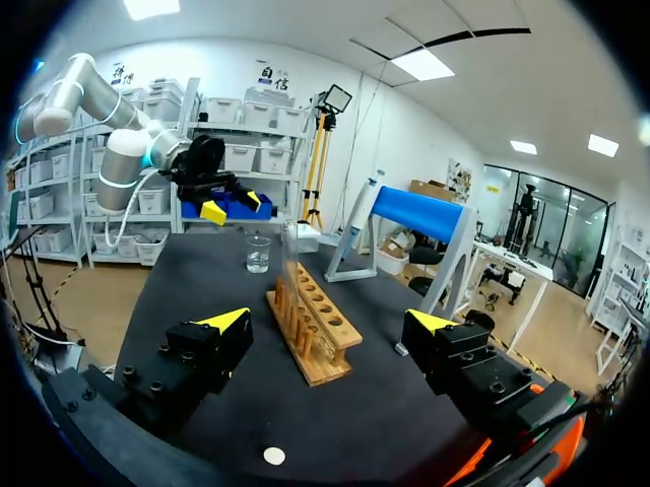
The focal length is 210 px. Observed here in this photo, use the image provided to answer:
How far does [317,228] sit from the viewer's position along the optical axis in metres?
2.782

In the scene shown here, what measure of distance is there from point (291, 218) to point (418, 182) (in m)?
2.208

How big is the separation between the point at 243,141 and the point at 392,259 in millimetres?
2117

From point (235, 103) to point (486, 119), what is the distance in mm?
3842

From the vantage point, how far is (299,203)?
6.763ft

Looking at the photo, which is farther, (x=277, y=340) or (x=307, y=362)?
(x=277, y=340)

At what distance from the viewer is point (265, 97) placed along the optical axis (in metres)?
1.978

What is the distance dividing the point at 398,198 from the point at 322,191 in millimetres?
2347

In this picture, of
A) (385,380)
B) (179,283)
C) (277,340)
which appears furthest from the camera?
(179,283)

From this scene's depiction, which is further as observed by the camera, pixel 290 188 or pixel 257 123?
pixel 290 188

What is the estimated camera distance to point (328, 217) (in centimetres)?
287.5

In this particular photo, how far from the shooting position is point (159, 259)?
485 mm

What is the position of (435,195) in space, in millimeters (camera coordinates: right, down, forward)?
(1812, -717, 3314)

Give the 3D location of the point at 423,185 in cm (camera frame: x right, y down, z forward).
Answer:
(149.8, -83.3, 313.9)

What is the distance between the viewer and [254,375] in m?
0.247

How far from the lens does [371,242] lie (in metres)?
0.592

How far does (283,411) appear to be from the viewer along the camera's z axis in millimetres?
200

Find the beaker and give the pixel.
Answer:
[257,254]
